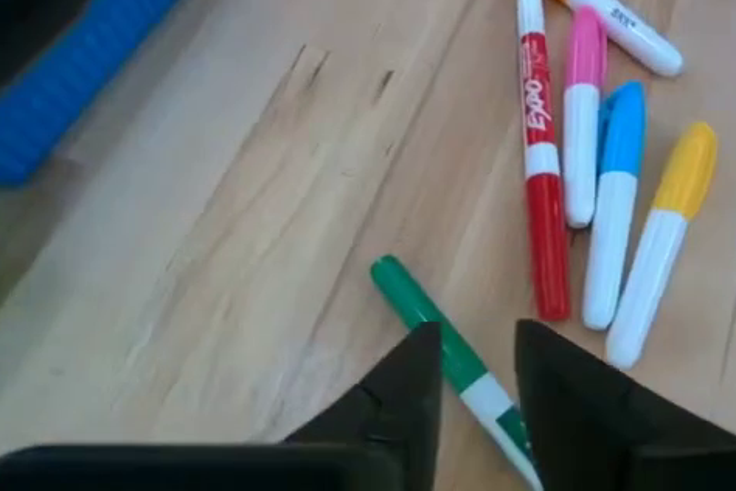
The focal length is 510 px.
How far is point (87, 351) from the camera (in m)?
0.155
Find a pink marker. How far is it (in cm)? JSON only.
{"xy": [586, 50], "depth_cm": 17.9}
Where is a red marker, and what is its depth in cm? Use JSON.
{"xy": [545, 198], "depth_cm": 16.0}
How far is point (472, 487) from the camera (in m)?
0.139
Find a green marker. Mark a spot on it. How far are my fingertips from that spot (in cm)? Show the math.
Where the fingertips would meet: pixel (483, 346), depth ~ 11.0 cm
Green marker: pixel (480, 390), depth ~ 13.8 cm
Forward = object depth - fingertip depth = 13.8 - 11.0 = 2.8 cm
Right of the fingertips ~ 0.2 cm
Down from the fingertips ~ 1.7 cm
Distance = sqrt(forward**2 + right**2 + down**2) = sqrt(2.8**2 + 0.2**2 + 1.7**2) = 3.3 cm
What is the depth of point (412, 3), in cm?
20.2
